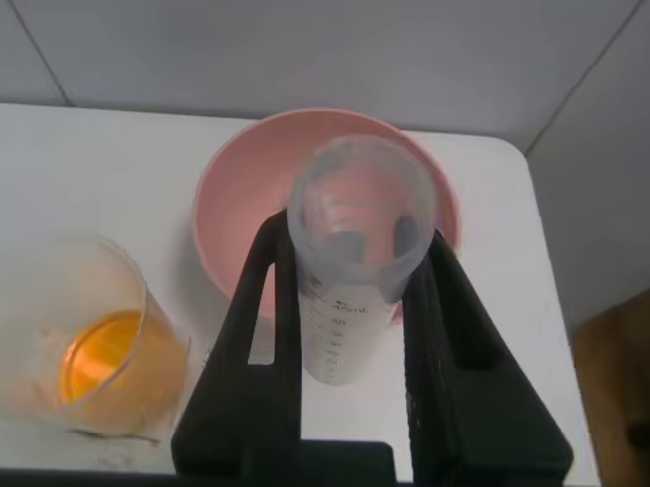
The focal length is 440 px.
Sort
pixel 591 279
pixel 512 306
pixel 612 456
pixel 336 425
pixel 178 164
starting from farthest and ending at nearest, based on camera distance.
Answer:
pixel 612 456
pixel 591 279
pixel 178 164
pixel 512 306
pixel 336 425

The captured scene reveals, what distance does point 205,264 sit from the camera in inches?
8.78

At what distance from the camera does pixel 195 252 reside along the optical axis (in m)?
0.307

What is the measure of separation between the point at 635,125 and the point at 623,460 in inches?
31.79

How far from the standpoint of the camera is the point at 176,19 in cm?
29.1

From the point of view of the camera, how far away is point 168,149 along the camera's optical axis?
1.141 ft

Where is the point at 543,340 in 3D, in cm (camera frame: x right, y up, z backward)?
(14.7, -6.5, -29.8)

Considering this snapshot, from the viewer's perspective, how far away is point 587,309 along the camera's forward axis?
821mm

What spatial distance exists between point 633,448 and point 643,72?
2.871ft

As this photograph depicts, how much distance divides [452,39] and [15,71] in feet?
1.079

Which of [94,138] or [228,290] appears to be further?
[94,138]

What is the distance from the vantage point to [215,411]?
0.069 metres

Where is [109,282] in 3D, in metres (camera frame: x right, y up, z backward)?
(-0.121, -0.022, -0.242)

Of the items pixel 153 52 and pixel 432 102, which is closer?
pixel 153 52

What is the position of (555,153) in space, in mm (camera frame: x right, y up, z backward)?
(211, 82, -408)

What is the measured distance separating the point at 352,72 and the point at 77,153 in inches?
8.75

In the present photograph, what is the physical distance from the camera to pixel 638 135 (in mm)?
388

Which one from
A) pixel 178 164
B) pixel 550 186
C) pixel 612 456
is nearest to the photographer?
pixel 178 164

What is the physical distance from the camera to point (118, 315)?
0.904 feet

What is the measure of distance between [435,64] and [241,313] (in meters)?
0.290

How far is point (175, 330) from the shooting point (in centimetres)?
27.9

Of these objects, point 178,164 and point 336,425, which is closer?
point 336,425

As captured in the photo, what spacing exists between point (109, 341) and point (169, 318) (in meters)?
0.039
